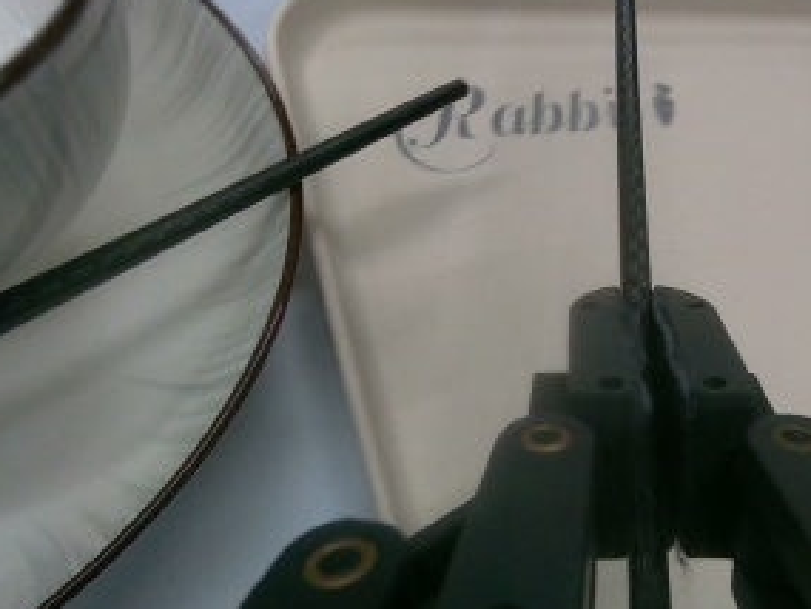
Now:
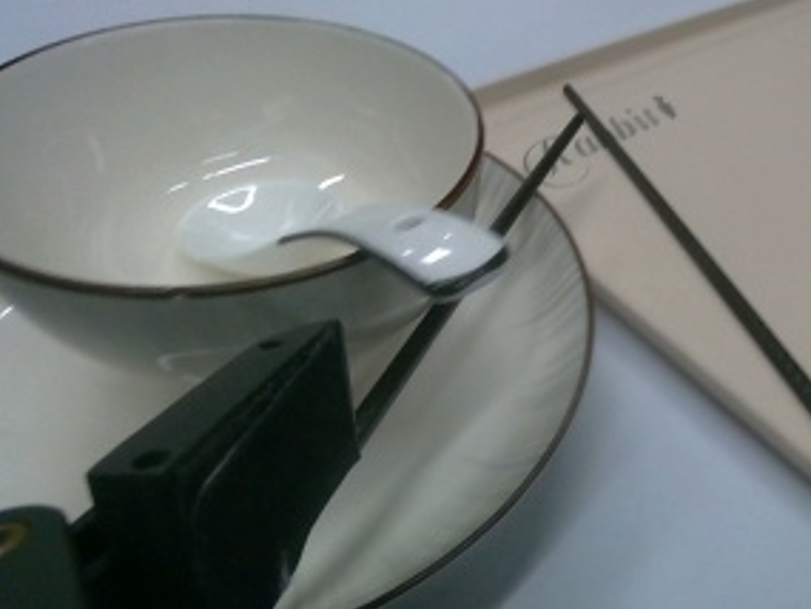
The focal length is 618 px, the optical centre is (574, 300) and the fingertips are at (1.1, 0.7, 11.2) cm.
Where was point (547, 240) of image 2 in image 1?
[269, 272]
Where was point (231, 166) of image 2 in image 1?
out of view
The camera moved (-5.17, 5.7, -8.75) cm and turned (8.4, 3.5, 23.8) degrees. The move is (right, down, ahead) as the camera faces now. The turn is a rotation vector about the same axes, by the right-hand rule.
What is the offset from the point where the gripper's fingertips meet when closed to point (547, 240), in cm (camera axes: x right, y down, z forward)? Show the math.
In image 1: (269, 272)
Lens distortion: small
With the camera's turn undone = (269, 272) rotated by (-8.4, -3.5, -23.8) degrees = (250, 501)
Disparity in x = 250 − 547 = -297 px
Pixels from centre = 250 − 574 = -324 px
Depth = (focal length × move right − pixels from centre × move ahead) ÷ disparity = (618 × (-5.17) − (-324) × (-8.75)) ÷ (-297) = (-3195.06 − 2835) ÷ (-297) = -6030.06 ÷ (-297) = 20.3 cm
Right of the camera = (x − centre x) × depth ÷ focal length = (547 − 574) × 20.3 ÷ 618 = -0.9 cm
Down from the camera = (y − centre y) × depth ÷ focal length = (240 − 300) × 20.3 ÷ 618 = -2.0 cm
From the fingertips = (right, down, depth) − fingertips = (-0.9, -2.0, 20.3) − (1.1, 0.7, 11.2) = (-2.0, -2.7, 9.1) cm
If I closed now, would that point be between the fingertips? no
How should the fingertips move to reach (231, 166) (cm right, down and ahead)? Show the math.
In image 1: out of view, so can't triangulate
Estimated depth ≈ 18.5 cm
Right of the camera ≈ -10.4 cm
Down from the camera ≈ -4.1 cm
From the fingertips = (right, down, depth) − fingertips = (-10.4, -4.1, 18.5) − (1.1, 0.7, 11.2) = (-11.5, -4.8, 7.3) cm
If I closed now, would that point be between the fingertips? no
